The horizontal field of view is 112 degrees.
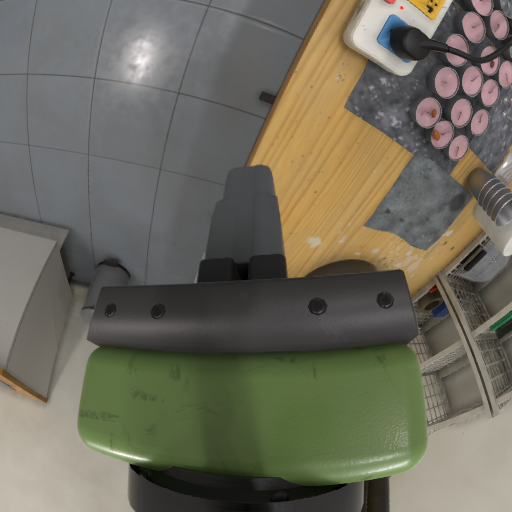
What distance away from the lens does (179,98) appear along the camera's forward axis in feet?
2.748

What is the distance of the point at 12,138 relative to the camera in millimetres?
780

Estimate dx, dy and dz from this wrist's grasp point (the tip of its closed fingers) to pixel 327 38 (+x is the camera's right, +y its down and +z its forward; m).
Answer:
(0.068, -0.176, 0.054)

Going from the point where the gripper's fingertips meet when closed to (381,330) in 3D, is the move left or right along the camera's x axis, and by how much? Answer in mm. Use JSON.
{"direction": "right", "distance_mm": 31}

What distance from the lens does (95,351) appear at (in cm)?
6.4

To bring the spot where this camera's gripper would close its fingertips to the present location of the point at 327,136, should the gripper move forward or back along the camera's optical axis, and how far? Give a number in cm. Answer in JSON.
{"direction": "forward", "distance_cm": 13.6}

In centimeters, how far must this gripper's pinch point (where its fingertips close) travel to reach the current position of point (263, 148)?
17.0

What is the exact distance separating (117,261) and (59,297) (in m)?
0.440

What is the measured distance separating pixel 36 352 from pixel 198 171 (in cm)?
122.9

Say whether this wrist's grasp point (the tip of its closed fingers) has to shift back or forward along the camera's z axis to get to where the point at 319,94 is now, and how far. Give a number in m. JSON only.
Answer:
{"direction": "forward", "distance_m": 0.099}

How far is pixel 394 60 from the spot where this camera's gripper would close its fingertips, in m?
0.203

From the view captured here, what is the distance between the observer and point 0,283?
81.6cm

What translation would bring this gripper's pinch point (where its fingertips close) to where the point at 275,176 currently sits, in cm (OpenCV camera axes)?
(2.4, -6.4, 17.3)

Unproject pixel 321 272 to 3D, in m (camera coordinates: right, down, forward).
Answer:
(0.108, 0.027, 0.424)

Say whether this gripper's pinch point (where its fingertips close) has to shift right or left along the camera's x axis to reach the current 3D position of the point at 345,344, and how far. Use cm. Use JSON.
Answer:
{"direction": "right", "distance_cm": 2.1}

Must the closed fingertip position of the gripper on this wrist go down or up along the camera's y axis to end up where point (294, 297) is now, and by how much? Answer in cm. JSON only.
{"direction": "down", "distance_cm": 4.0}

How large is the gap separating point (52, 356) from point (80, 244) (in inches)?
27.98

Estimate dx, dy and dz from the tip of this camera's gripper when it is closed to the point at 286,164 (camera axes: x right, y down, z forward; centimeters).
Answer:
(3.6, -7.6, 16.1)

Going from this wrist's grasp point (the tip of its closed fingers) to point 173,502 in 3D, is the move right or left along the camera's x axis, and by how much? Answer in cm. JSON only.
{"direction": "left", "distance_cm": 1.6}

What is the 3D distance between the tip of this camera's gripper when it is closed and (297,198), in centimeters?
21.0
